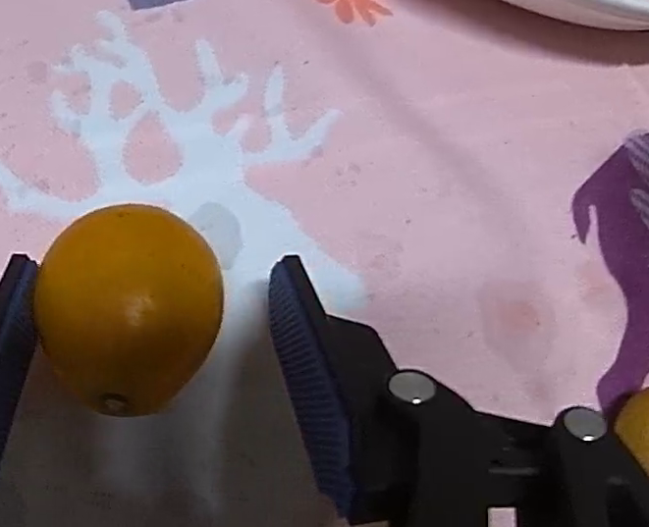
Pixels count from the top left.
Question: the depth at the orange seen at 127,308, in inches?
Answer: Maybe 3.9 in.

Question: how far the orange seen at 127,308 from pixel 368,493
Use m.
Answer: roughly 0.052 m

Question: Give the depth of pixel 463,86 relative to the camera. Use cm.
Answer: Roughly 17.7 cm from the viewpoint.

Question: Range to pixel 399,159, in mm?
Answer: Maybe 159 mm.

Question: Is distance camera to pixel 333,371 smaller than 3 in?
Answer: no

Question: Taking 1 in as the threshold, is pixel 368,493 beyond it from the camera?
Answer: yes

